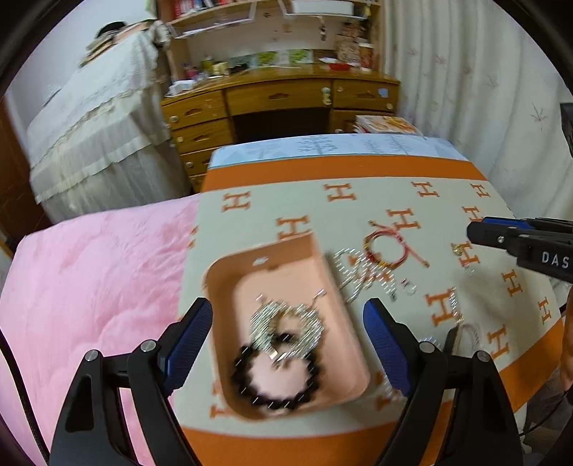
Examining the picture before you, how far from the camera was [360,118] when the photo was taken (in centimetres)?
81.3

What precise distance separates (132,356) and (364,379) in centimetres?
17.5

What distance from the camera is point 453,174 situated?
15.12 inches

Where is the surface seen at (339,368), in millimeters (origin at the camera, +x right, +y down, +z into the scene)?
(55, 138, 191)

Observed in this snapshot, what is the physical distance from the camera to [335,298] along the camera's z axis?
0.670 ft

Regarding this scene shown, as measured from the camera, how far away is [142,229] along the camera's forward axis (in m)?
0.530

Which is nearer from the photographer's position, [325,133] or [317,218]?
[317,218]

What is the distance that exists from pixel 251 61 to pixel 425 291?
1.549m

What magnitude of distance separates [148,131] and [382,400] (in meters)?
1.325

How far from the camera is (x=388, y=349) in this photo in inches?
2.87

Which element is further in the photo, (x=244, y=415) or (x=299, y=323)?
(x=299, y=323)

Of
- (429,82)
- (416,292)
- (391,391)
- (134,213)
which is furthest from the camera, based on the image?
(429,82)

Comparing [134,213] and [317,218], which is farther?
[134,213]

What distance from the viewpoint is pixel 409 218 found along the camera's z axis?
31.3cm

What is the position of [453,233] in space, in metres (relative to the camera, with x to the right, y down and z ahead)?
(0.273, -0.003, 0.287)

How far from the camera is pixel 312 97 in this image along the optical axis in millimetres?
892

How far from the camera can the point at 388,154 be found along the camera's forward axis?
439 millimetres

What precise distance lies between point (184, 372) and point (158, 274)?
1.462ft

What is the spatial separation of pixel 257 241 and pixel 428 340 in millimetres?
259

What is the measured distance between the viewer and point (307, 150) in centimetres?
46.0

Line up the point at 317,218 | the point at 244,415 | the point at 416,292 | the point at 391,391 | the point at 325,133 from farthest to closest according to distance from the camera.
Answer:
the point at 325,133
the point at 317,218
the point at 416,292
the point at 391,391
the point at 244,415

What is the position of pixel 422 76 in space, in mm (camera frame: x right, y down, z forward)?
(594, -699, 653)

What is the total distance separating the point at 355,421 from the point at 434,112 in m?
1.065
